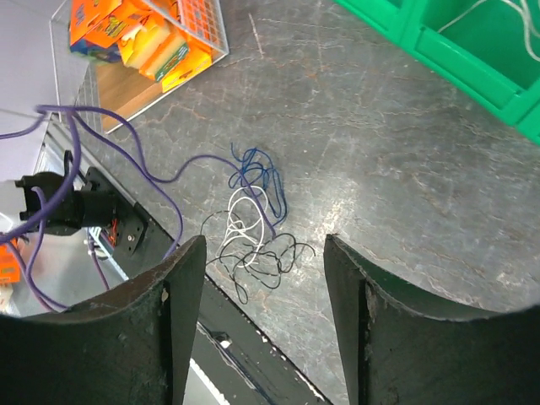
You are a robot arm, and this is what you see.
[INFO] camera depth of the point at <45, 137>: 73cm
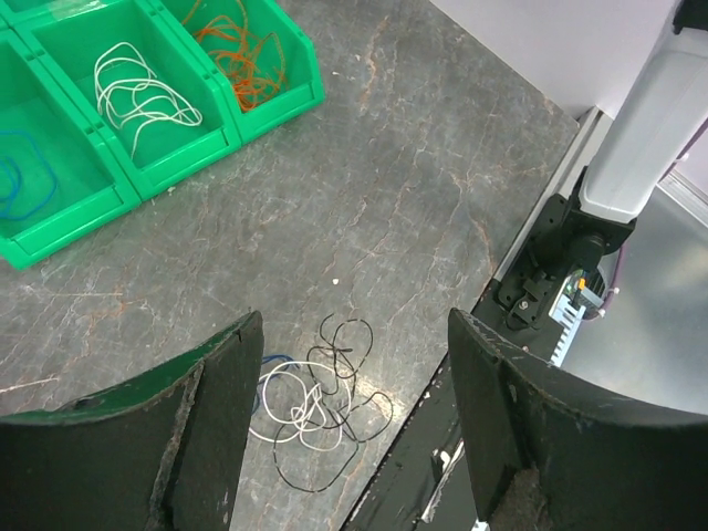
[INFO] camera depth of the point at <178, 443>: 8cm
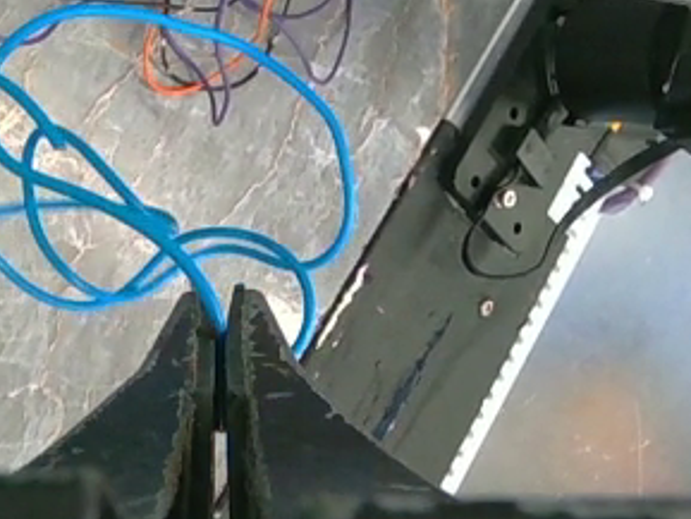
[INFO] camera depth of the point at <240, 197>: 37cm
